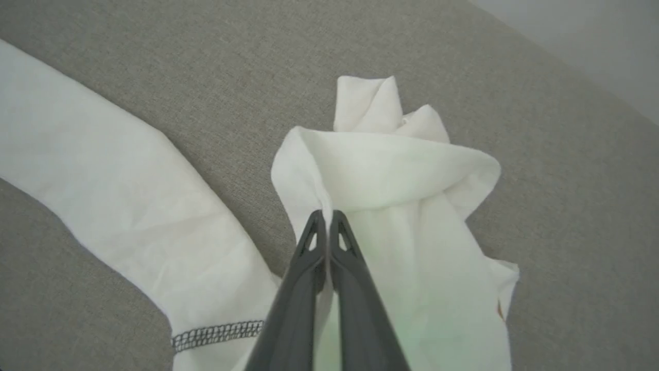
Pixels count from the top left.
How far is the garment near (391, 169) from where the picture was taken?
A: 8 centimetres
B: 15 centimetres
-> B
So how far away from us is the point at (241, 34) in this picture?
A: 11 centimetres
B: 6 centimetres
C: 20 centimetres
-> C
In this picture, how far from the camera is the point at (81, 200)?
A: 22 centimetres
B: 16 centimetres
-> B
